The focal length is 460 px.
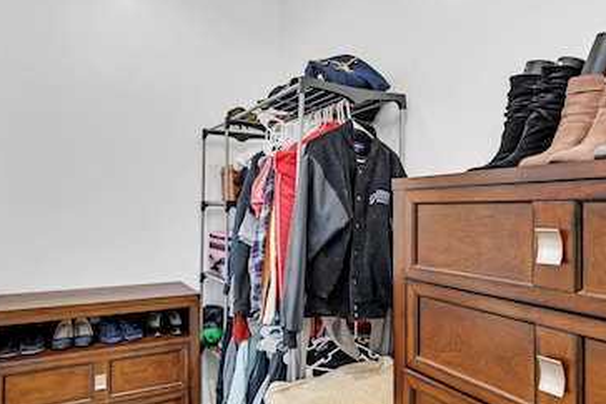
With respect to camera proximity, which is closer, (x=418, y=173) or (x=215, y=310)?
(x=418, y=173)

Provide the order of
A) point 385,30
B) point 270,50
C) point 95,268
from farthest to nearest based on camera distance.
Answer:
point 270,50 > point 95,268 > point 385,30

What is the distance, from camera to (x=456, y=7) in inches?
63.9

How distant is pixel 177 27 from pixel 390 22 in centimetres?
131

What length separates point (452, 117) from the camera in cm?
164

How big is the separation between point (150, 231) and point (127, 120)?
623 millimetres

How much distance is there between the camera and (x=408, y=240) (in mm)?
1052

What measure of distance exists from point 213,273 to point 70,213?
80 centimetres

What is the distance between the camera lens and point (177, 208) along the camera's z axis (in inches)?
103

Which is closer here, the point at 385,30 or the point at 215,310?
the point at 385,30

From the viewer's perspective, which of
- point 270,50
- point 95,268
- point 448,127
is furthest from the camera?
point 270,50

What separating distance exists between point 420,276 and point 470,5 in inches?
41.3

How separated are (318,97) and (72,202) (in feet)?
4.55

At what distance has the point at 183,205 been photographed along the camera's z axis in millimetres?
2623

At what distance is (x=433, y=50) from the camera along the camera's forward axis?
5.66ft

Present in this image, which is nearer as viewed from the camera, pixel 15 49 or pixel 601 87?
pixel 601 87

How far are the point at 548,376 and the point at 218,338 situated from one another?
204 cm

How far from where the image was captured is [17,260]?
224 cm

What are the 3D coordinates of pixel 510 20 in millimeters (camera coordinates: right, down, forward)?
(644, -562, 1433)

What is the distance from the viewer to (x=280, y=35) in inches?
116

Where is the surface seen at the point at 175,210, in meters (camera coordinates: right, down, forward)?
(-0.73, 0.05, 2.60)

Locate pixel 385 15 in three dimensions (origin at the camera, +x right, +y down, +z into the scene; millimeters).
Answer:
(357, -805, 1994)

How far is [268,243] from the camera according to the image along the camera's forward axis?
184 centimetres
